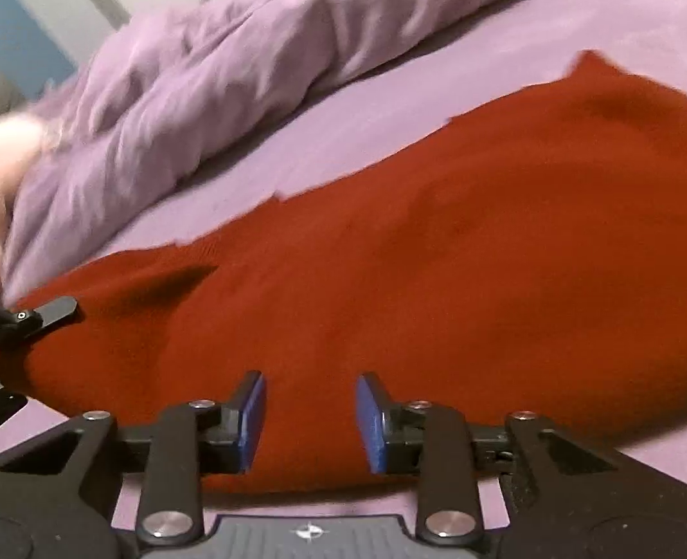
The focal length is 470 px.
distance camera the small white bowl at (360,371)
There isn't a small white bowl in this view.

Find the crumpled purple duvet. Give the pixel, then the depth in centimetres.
(292,47), 51.7 cm

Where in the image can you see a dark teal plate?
I can't spot any dark teal plate.

